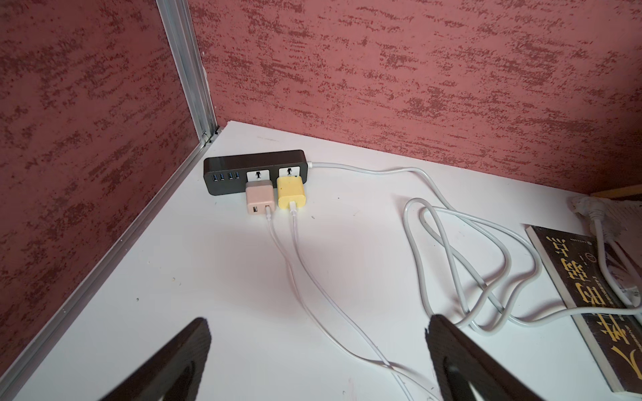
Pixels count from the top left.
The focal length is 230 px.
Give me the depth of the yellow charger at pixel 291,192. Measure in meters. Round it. 0.35 meters
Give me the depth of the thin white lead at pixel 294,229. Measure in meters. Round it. 0.34 meters
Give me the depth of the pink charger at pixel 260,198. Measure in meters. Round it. 0.34 meters
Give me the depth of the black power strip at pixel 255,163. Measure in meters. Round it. 0.35 meters
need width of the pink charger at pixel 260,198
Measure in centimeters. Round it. 4 centimeters
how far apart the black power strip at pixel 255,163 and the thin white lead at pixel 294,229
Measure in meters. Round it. 0.11 meters
